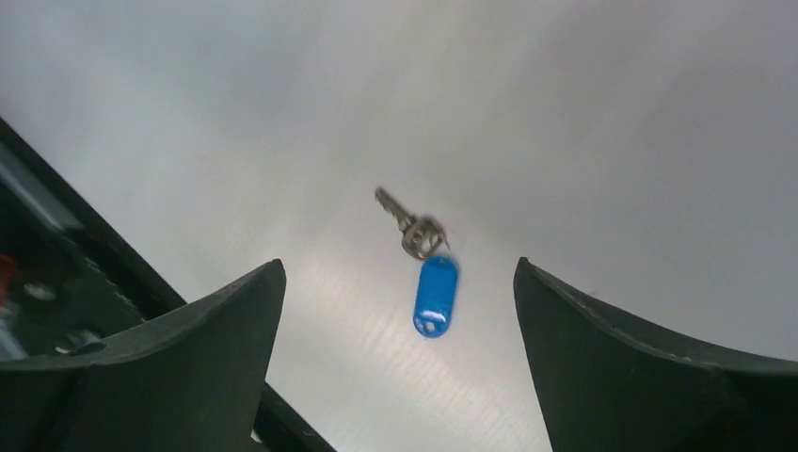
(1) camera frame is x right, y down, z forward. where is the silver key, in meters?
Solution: 0.012, 0.003, 0.243
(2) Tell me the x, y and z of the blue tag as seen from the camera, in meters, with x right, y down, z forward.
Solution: 0.019, 0.038, 0.235
